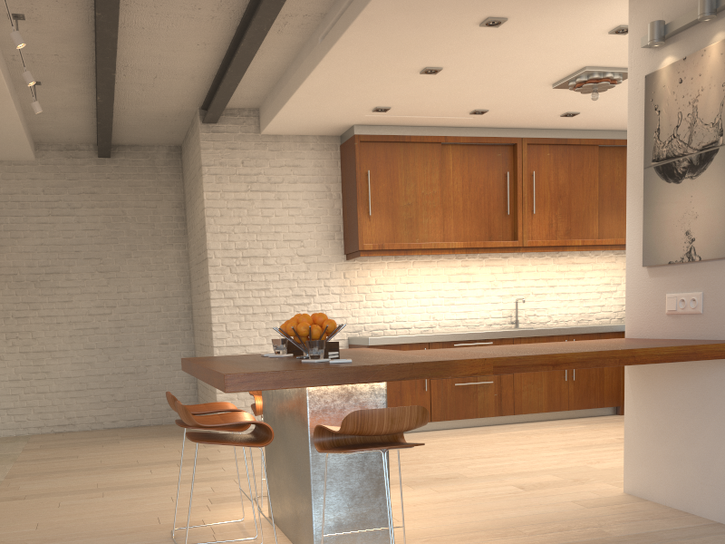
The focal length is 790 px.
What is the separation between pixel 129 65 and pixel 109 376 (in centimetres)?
362

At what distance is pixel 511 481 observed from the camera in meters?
5.04

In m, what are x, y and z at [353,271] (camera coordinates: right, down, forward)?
(-0.09, 0.00, 7.86)

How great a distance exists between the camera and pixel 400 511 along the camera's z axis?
171 inches

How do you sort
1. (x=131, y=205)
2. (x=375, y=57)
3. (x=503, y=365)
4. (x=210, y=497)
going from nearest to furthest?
(x=503, y=365) → (x=210, y=497) → (x=375, y=57) → (x=131, y=205)

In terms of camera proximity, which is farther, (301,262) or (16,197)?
(16,197)

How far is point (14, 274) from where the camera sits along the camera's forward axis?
327 inches

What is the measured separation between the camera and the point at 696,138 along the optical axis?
13.8 ft

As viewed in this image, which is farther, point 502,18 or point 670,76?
point 502,18

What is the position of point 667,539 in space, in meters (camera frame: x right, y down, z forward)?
(1.45, 1.26, 3.66)

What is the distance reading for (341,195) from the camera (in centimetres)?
787

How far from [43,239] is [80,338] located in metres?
1.09

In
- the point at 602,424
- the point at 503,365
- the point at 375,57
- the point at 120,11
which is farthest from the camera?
the point at 602,424

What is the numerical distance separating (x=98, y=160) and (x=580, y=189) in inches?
196

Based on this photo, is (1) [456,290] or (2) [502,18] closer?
(2) [502,18]

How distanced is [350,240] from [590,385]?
2.79m

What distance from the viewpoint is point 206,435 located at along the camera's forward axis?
3.47m

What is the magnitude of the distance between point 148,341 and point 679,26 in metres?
6.18

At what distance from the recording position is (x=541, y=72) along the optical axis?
6236mm

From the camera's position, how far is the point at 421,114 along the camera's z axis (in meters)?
7.28

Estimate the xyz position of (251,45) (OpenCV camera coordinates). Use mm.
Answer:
(-737, -1452, 5560)

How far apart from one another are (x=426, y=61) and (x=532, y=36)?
73 centimetres

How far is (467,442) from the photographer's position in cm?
666
